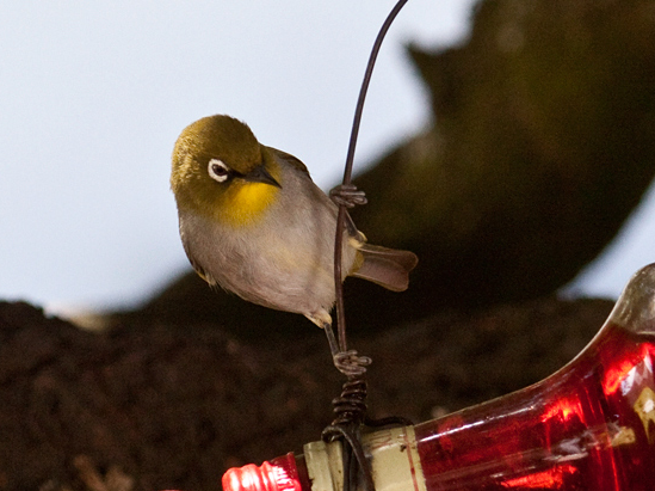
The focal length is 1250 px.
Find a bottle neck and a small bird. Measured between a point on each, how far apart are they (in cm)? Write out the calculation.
Bottle neck: at (482, 472), depth ~ 35.1 cm
Small bird: at (269, 225), depth ~ 29.8 cm
Difference across the image ~ 8.4 cm
Depth difference = 35.1 - 29.8 = 5.3 cm
Distance = sqrt(difference across the image**2 + depth difference**2) = sqrt(8.4**2 + 5.3**2) = 9.9 cm
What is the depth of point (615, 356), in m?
0.359
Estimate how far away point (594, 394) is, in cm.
36.0
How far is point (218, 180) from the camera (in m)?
0.291
